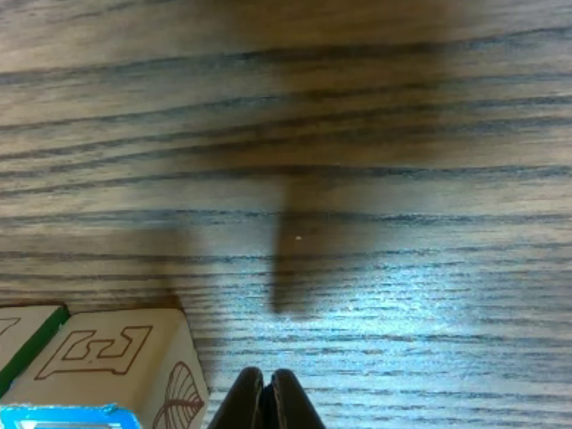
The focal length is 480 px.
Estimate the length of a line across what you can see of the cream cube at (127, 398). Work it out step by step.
Actual size ≈ 4.4 cm
Edge pixels: (3, 398), (206, 398)
Size in the image = 206 − 3 = 203 px
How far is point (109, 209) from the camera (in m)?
0.10
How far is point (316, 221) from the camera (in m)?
0.10
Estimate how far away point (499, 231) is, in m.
0.09
